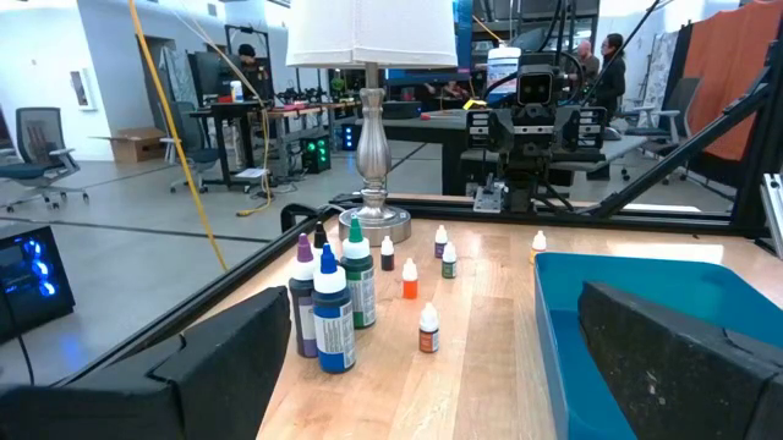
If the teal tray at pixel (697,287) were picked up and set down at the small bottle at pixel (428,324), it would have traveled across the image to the left.
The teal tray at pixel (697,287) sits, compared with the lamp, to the right in the photo.
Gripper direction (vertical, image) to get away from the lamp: down.
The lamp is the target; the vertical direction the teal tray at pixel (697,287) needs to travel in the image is up.
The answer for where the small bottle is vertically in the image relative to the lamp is down.
